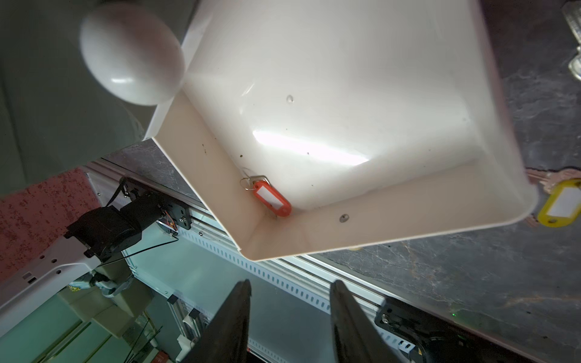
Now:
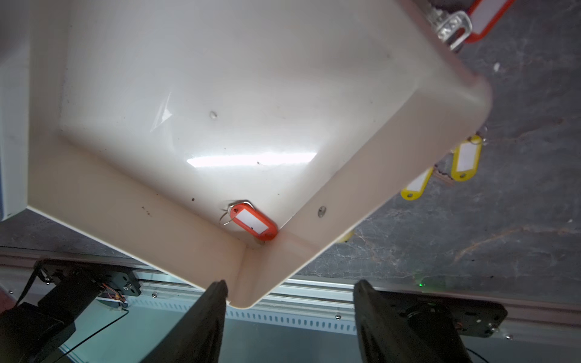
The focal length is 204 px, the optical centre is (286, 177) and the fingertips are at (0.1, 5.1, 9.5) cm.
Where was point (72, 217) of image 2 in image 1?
[169, 149]
